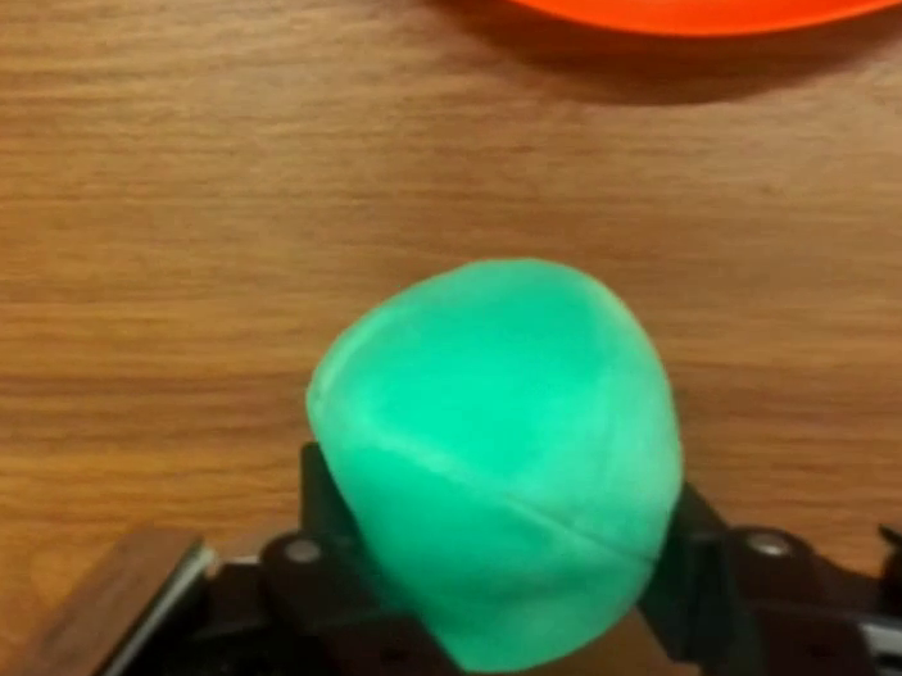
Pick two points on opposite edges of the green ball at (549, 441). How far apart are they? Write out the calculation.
Actual size ≈ 5.3 cm
Opposite edges: (361, 533), (669, 384)
Size in pixels = √((669 - 361)² + (533 - 384)²) = 342 px
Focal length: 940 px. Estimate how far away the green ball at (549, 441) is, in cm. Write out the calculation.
Depth = focal length · actual size / size in pixels = 940 · 5.3 / 342 = 14.6 cm
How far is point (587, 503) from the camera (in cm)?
13.3
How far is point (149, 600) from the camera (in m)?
0.11
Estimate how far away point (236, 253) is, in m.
0.21
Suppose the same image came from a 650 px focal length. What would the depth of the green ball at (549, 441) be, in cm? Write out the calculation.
Depth = focal length · actual size / size in pixels = 650 · 5.3 / 342 = 10.1 cm
